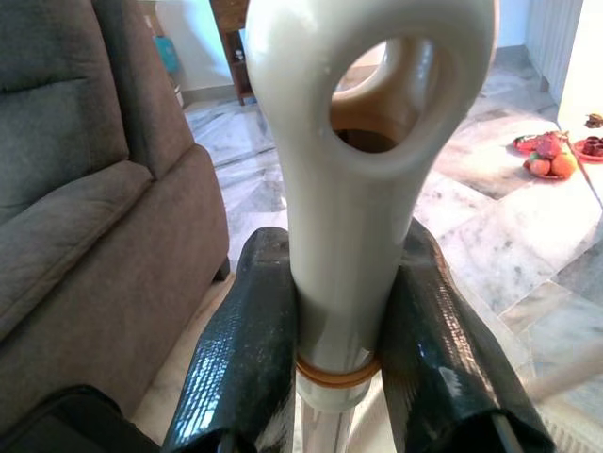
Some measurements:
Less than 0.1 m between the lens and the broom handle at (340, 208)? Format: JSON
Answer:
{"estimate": true}
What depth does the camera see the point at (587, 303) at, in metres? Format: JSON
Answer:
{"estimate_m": 0.934}
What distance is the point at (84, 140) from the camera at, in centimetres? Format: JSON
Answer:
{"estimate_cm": 81.2}
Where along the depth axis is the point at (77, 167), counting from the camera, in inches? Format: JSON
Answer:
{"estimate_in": 32.3}
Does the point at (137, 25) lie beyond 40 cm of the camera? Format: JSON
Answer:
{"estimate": true}
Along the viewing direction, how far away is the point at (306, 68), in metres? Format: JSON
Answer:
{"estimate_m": 0.075}
